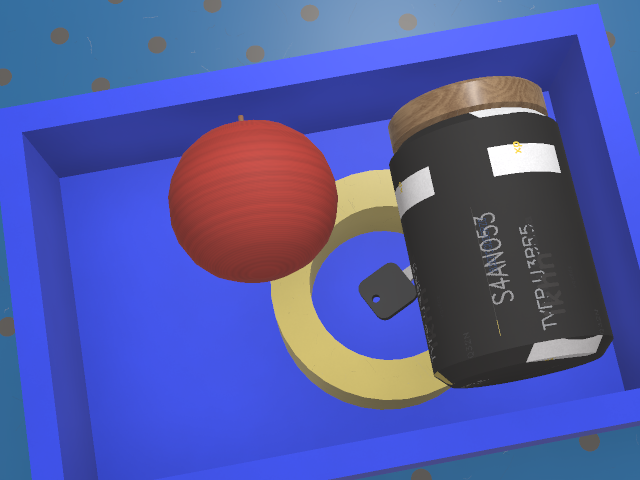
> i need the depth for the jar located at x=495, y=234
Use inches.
around 17.3 inches
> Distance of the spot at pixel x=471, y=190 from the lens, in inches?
around 17.5 inches
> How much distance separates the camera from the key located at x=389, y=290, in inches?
around 20.2 inches
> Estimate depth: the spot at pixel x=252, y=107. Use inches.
around 21.1 inches
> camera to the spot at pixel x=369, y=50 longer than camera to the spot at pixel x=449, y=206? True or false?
true
